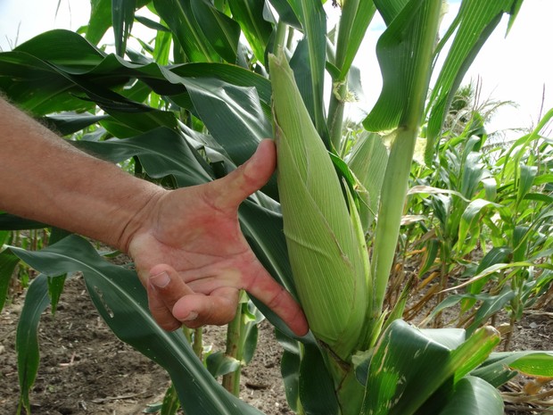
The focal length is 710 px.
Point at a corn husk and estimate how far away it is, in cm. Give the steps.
Location: (317, 224)
Endpoints: (280, 55), (350, 355)
Size in pixels = sqrt((350 - 280)^2 + (355 - 55)^2) = 308 px
Real size: about 27.0 cm
Distance = focal length * real size / size in pixels = 710 * 27.0 / 308 = 62.2 cm
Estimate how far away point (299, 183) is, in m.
0.616
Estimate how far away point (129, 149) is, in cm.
81.6
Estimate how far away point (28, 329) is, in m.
0.884
